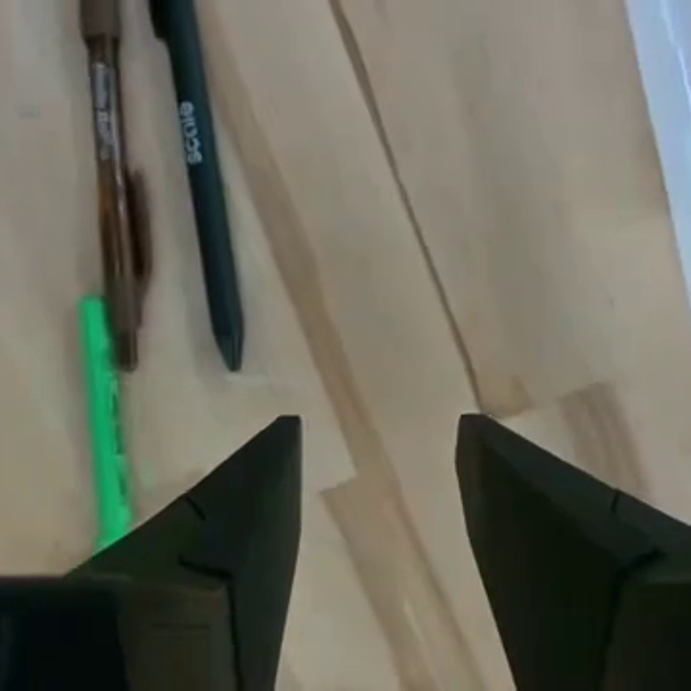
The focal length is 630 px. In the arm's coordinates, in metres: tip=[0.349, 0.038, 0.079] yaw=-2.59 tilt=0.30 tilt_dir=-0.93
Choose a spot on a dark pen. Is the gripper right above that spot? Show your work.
Dark pen: at (215, 231)
Going straight down, the gripper lands at: (378, 384)
Gap right in the picture ≈ -0.049 m
Gap up in the picture ≈ 0.048 m
Picture right, in the arm's axes = (cos(yaw), sin(yaw)) = (cos(-2.59), sin(-2.59)) = (-0.852, -0.524)
Picture up, in the arm's axes = (-sin(yaw), cos(yaw)) = (0.524, -0.852)
Move = gap right × picture right + gap up × picture up = -0.049 × (-0.852, -0.524) + 0.048 × (0.524, -0.852) = (0.067, -0.015) m
New position = tip + move = (0.349, 0.038) + (0.067, -0.015) = (0.416, 0.023) m
Length of the move = √(0.067² + (-0.015)²) = 0.069 m
Lined up (within 0.02 m)? 0.069 ≥ 0.02, so no
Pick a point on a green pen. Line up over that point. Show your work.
Green pen: at (114, 505)
Going straight down, the gripper lands at: (378, 384)
Gap right in the picture ≈ -0.082 m
Gap up in the picture ≈ -0.036 m
Picture right, in the arm's axes = (cos(yaw), sin(yaw)) = (cos(-2.59), sin(-2.59)) = (-0.852, -0.524)
Picture up, in the arm's axes = (-sin(yaw), cos(yaw)) = (0.524, -0.852)
Move = gap right × picture right + gap up × picture up = -0.082 × (-0.852, -0.524) + (-0.036) × (0.524, -0.852) = (0.051, 0.074) m
New position = tip + move = (0.349, 0.038) + (0.051, 0.074) = (0.400, 0.112) m
Length of the move = √(0.051² + 0.074²) = 0.090 m
Lined up already (within 0.02 m)? 0.090 ≥ 0.02, so no
